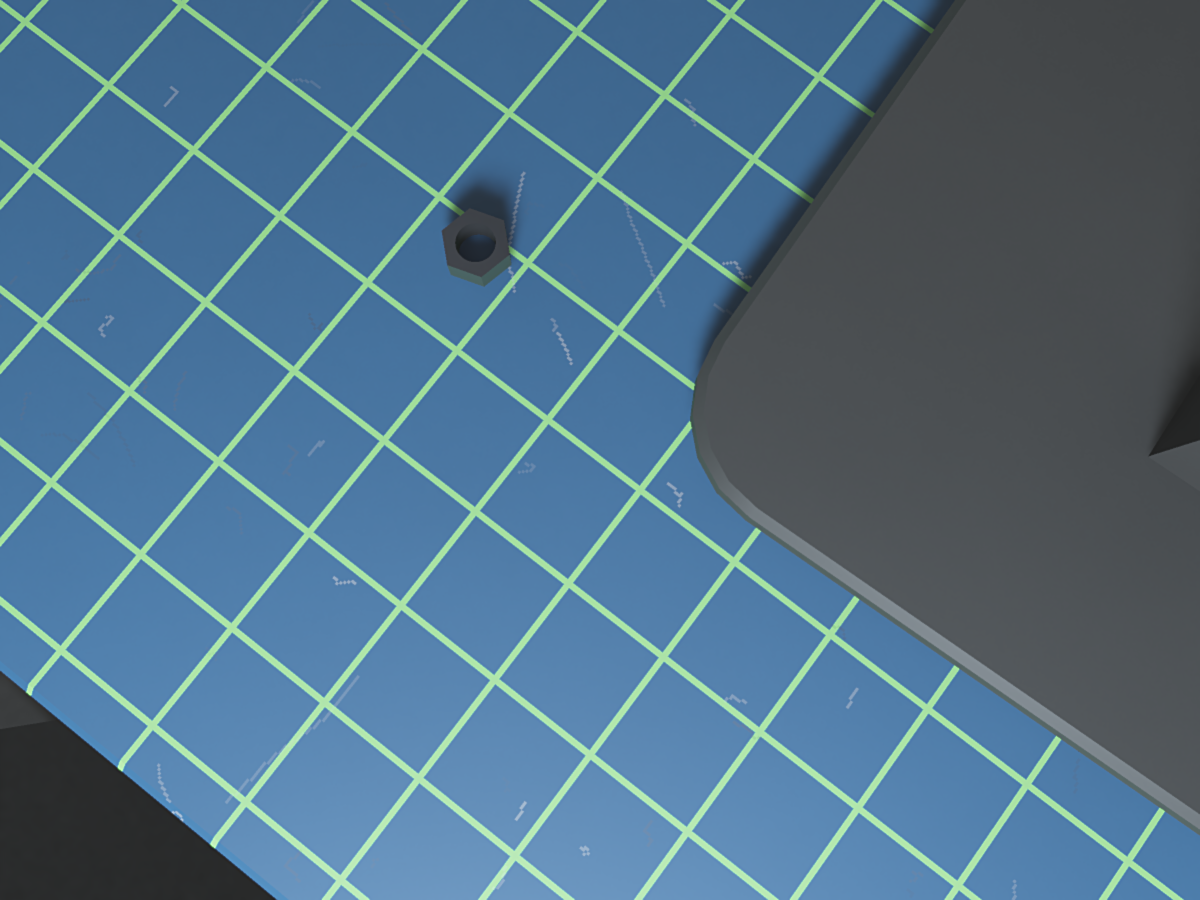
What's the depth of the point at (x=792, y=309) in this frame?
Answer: 0.228 meters
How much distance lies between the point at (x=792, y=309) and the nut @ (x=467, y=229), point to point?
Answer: 0.068 meters
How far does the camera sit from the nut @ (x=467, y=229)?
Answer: 0.236 meters
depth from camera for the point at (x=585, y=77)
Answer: 0.246 meters
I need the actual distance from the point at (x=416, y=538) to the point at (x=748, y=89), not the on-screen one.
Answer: 0.118 meters
